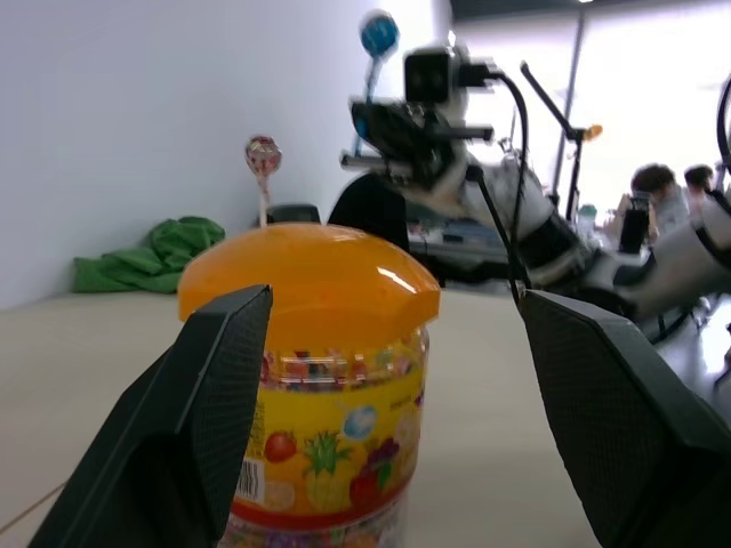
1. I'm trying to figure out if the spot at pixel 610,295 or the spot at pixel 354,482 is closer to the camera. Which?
spot at pixel 354,482
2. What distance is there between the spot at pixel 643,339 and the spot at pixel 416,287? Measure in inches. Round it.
5
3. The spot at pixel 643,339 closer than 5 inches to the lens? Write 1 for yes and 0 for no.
1
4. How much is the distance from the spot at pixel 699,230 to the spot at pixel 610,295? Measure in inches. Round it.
3
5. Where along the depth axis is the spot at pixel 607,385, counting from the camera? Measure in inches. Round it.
3
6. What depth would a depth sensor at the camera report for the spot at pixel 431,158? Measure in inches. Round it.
14
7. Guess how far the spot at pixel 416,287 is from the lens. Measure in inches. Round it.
8
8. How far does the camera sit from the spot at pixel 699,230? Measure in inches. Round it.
14
